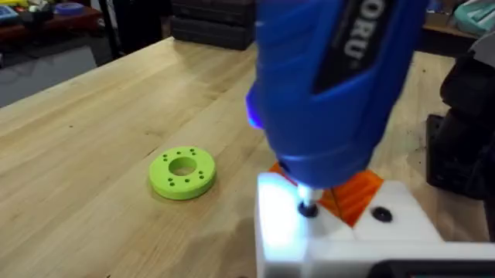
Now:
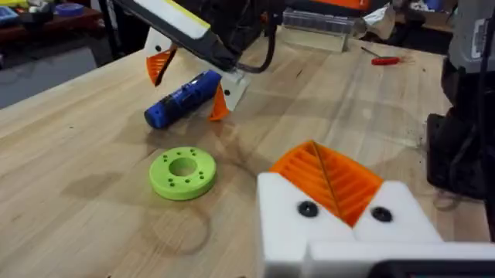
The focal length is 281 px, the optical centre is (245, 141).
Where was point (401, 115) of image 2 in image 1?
[400, 115]
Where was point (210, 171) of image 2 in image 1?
[210, 170]
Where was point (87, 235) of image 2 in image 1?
[86, 234]
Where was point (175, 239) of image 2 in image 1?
[175, 239]
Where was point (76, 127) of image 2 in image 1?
[75, 126]
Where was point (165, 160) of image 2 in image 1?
[165, 159]
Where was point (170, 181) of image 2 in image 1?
[170, 180]
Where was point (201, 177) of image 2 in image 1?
[201, 177]
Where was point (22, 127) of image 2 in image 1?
[21, 125]
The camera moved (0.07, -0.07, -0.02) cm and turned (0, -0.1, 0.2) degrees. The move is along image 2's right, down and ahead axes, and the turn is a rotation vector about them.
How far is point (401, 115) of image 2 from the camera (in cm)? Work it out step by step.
In image 1: (400, 115)
Lens distortion: small
Without the rotation = (400, 115) rotated by (0, 0.1, -0.2) degrees = (401, 114)
Disparity in y = 114 - 115 = -1 px, too small to triangulate
Depth ~ 54.3 cm
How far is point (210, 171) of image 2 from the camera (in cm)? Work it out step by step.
In image 1: (210, 170)
Lens distortion: small
Without the rotation = (210, 170) rotated by (0, 0.1, -0.2) degrees = (211, 170)
Disparity in x = 211 - 210 = 1 px, too small to triangulate
Depth ~ 37.7 cm
